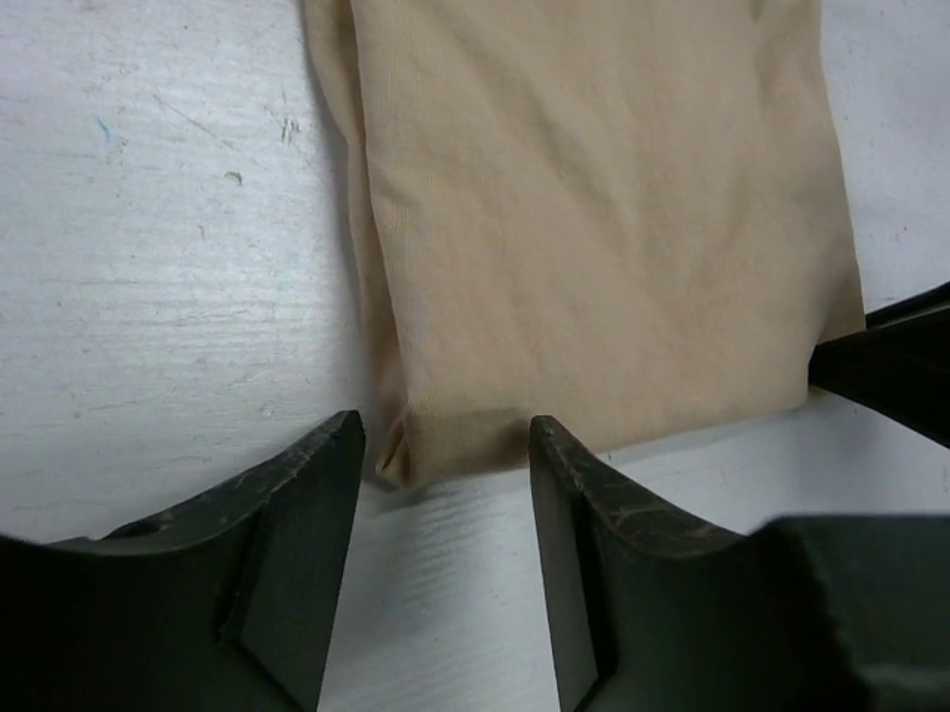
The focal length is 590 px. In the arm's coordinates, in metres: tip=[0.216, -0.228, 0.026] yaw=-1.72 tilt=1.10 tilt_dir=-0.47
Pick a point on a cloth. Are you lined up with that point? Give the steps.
Cloth: pixel (601, 223)
Where the gripper would land if lowered vertically: (442, 427)
Error right in the picture: about 0.055 m
Error up in the picture: about 0.064 m
Picture right, in the arm's axes = (cos(yaw), sin(yaw)) = (cos(-1.72), sin(-1.72)) = (-0.149, -0.989)
Picture up, in the arm's axes = (-sin(yaw), cos(yaw)) = (0.989, -0.149)
Move = error right * picture right + error up * picture up = 0.055 * (-0.149, -0.989) + 0.064 * (0.989, -0.149) = (0.055, -0.064) m
Goal = tip + move = (0.216, -0.228) + (0.055, -0.064) = (0.271, -0.292) m
Distance to move = sqrt(0.055^2 + (-0.064)^2) = 0.084 m
Lined up (within 0.02 m)? 0.084 >= 0.02, so no
